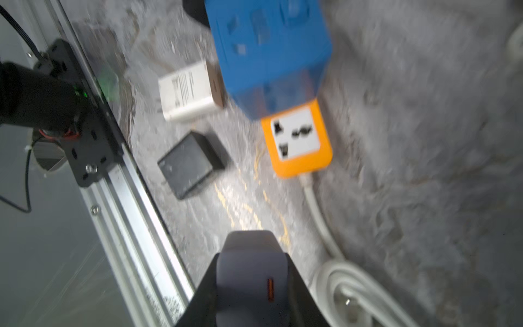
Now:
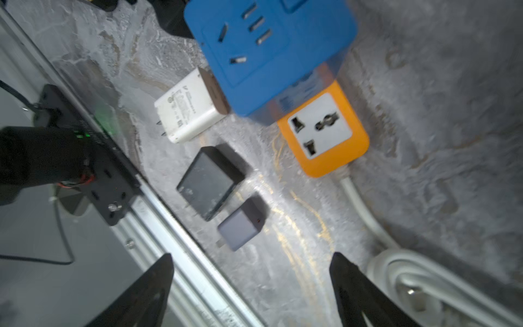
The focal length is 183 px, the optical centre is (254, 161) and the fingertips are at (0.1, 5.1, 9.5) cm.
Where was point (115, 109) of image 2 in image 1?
[119, 78]
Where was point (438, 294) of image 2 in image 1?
[371, 308]
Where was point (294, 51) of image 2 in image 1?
[284, 51]
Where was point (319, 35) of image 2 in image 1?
[305, 45]
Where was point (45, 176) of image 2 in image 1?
[32, 119]
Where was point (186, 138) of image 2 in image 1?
[180, 119]
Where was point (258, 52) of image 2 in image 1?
[256, 47]
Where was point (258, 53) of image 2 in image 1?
[256, 47]
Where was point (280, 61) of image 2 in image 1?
[271, 57]
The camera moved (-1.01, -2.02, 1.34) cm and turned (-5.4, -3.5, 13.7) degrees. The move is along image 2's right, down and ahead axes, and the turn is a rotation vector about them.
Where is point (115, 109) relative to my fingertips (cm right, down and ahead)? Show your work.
Match in image 1: (119, 78)
Lens distortion: small, but non-square pixels can throw off triangulation
Depth by eye ~ 22.9 cm
Right of the camera ~ -17.5 cm
Down from the camera ~ -6.0 cm
Offset = (right, down, depth) - fingertips = (-17.5, -6.0, 22.9) - (0.1, 5.1, 9.5) = (-17.6, -11.1, 13.4) cm
If I closed now, would that point be between the fingertips? no
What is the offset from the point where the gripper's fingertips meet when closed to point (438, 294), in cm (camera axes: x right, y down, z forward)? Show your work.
Match in image 1: (371, 308)
Lens distortion: small
Corrected for the turn = (371, 308) rotated by (5.4, 3.5, -13.7) degrees = (409, 256)
Shift in y = 256 - 294 = -38 px
Pixels from centre = 256 - 161 = 95 px
Depth = (focal length * move down - pixels from centre * move ahead) / shift = (183 * (-2.02) - 95 * 1.34) / (-38) = (-369.66 - 127.3) / (-38) = -496.96 / (-38) = 13.1 cm
Right of the camera ~ 13.2 cm
Down from the camera ~ 8.9 cm
Offset = (right, down, depth) - fingertips = (13.2, 8.9, 13.1) - (0.1, 5.1, 9.5) = (13.1, 3.8, 3.6) cm
If I closed now, would that point be between the fingertips? no
